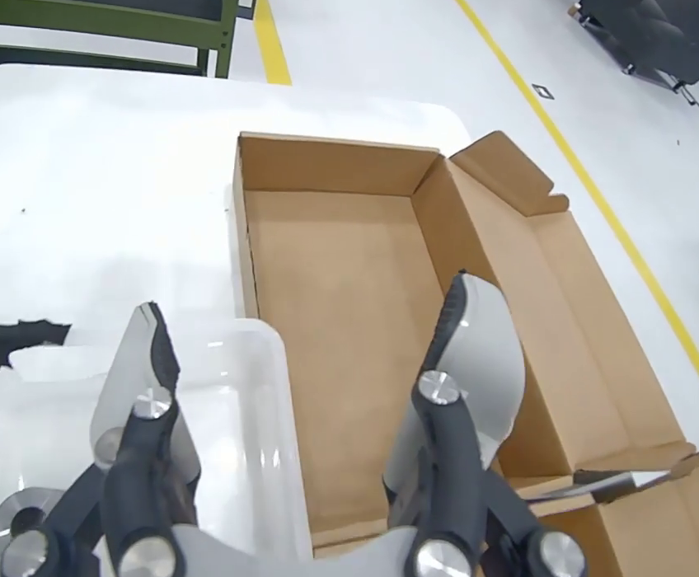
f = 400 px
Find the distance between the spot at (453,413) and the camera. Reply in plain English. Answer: 8.6 cm or so.
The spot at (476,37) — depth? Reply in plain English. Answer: 232.2 cm or so.
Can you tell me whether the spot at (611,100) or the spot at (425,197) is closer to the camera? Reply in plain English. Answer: That's the spot at (425,197).
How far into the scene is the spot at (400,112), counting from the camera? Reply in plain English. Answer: The spot at (400,112) sits about 55.2 cm away.
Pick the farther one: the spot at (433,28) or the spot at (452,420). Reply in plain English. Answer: It's the spot at (433,28).
